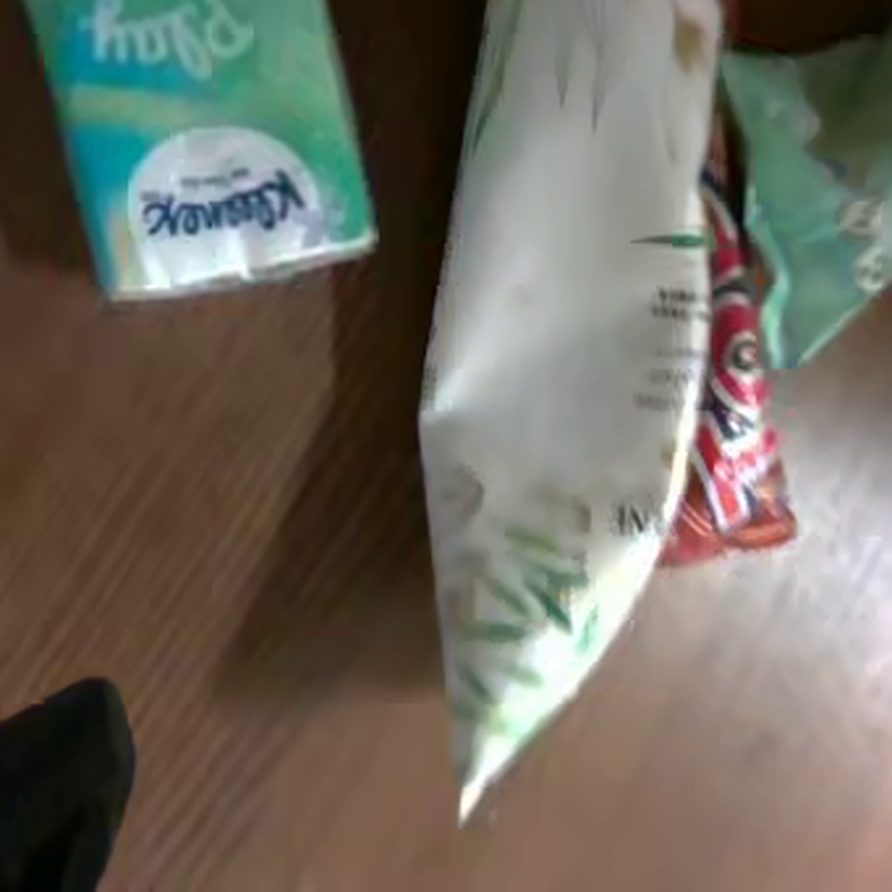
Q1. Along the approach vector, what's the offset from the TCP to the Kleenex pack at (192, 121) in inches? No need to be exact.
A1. 3 in more.

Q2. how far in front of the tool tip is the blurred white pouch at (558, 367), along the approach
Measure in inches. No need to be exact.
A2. About 4 in along the axis.

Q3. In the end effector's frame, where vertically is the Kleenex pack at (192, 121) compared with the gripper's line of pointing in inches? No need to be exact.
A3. Just 2 in up.

